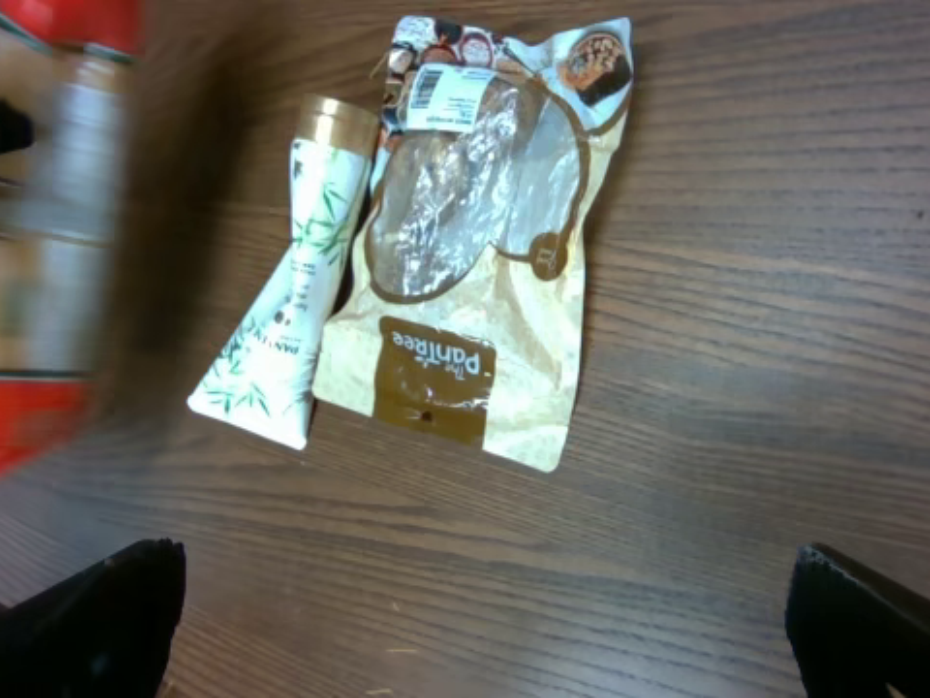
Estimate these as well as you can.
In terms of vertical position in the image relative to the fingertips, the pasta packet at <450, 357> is further up.
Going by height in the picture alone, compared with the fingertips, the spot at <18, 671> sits lower.
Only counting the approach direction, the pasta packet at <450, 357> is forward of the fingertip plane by 0.236 m.
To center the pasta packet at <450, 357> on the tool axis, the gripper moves 0.018 m to the left and 0.076 m down.
